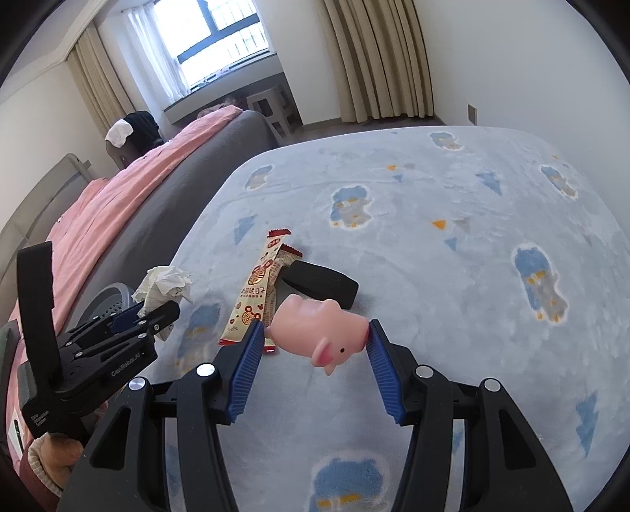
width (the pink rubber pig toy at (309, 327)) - 29 millimetres
